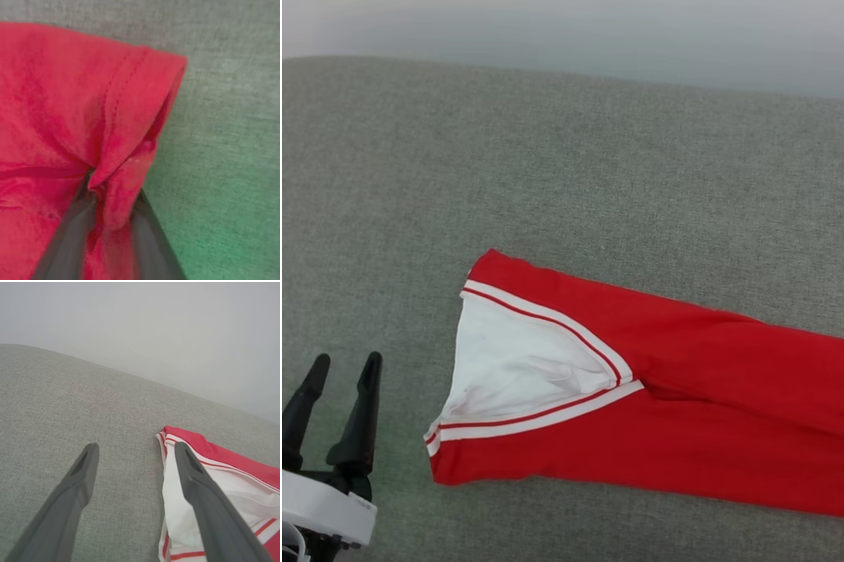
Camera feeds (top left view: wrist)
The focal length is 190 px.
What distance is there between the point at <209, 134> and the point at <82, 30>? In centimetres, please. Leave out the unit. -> 6.3
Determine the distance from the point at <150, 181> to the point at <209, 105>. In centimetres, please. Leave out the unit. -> 3.8
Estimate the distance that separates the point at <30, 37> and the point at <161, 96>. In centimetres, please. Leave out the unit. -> 5.5
